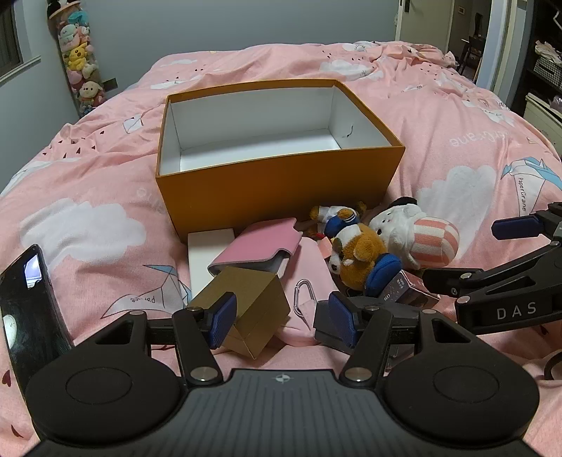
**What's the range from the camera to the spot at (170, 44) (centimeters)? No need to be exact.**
Roughly 146 cm

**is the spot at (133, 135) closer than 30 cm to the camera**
No

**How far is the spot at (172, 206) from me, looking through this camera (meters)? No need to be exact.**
Roughly 0.27 m

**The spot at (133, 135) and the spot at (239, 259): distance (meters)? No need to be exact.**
Roughly 0.36 m

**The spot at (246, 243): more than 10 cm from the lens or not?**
Yes

